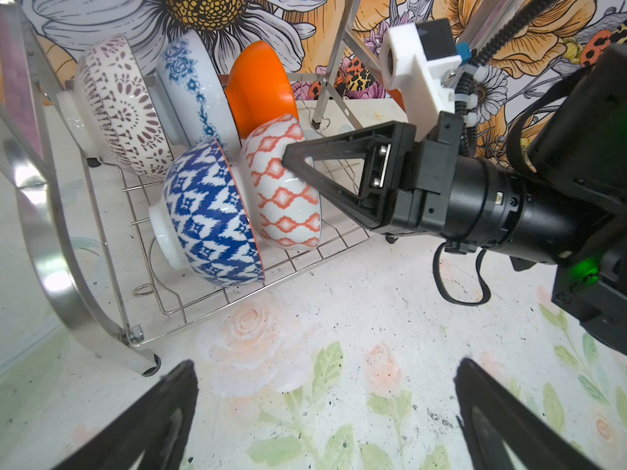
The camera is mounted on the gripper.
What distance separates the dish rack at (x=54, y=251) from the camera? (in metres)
I'd estimate 0.128 m.
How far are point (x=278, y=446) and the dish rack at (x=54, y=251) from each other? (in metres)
My estimate is 0.215 m.
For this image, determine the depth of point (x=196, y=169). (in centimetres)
Its depth is about 17.1 cm.
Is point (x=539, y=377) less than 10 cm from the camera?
No
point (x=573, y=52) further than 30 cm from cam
Yes
